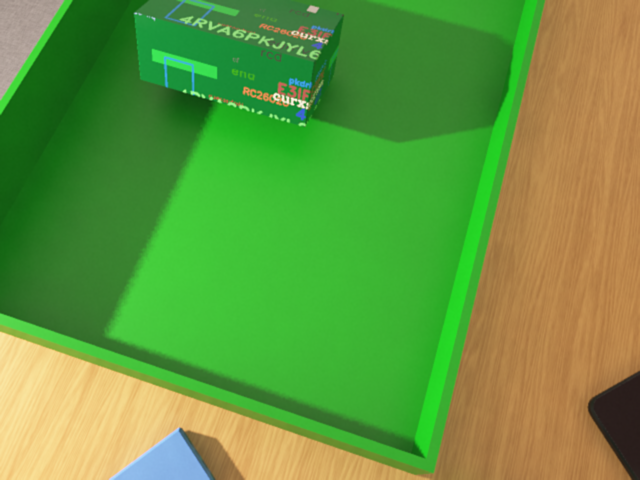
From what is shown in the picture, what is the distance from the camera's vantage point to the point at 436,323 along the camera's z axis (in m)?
0.489

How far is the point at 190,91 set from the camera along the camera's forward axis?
52.7cm

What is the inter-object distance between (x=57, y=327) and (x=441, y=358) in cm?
30.6

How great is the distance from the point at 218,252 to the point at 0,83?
1493 millimetres

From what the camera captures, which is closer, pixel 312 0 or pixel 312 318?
pixel 312 318

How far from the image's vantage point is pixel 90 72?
57.8 centimetres

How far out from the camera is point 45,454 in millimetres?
449

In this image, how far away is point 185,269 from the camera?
1.652 ft

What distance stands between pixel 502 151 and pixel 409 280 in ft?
0.423

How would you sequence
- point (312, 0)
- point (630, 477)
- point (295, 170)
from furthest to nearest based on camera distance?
point (312, 0)
point (295, 170)
point (630, 477)

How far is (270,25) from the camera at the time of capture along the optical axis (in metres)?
0.504

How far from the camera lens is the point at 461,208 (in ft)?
1.737

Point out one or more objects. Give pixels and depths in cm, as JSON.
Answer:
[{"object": "box", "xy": [241, 52], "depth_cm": 48.5}]

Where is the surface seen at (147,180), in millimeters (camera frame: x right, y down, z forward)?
(-155, -53, 535)

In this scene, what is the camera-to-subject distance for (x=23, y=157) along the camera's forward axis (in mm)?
519

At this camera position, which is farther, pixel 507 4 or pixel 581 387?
pixel 507 4

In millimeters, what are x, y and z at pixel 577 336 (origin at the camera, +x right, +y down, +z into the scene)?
(212, 79, 490)

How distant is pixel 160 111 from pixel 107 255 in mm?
149
